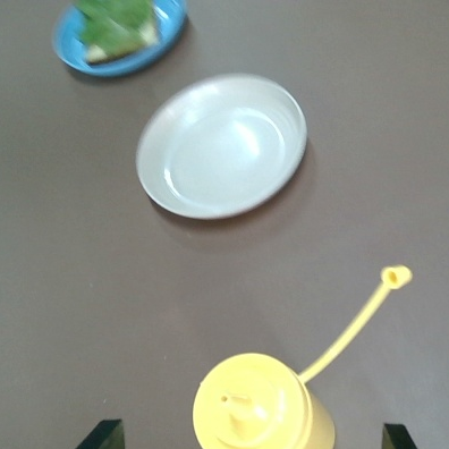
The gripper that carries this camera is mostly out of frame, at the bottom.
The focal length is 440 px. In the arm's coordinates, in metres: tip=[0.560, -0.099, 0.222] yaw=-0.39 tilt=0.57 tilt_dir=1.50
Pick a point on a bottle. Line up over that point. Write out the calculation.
Bottle: at (255, 417)
Spot straight below the gripper: (287, 442)
Error right in the image ≈ -0.014 m
Error up in the image ≈ 0.011 m
Image right, in the arm's axes = (cos(yaw), sin(yaw)) = (cos(-0.39), sin(-0.39)) = (0.925, -0.380)
Image up, in the arm's axes = (-sin(yaw), cos(yaw)) = (0.380, 0.925)
Move = error right × image right + error up × image up = -0.014 × (0.925, -0.380) + 0.011 × (0.380, 0.925) = (-0.009, 0.015) m
Target = tip + move = (0.560, -0.099) + (-0.009, 0.015) = (0.551, -0.084) m
Length of the move = √((-0.009)² + 0.015²) = 0.017 m
Lined up already (within 0.02 m)? 0.017 < 0.02, so yes
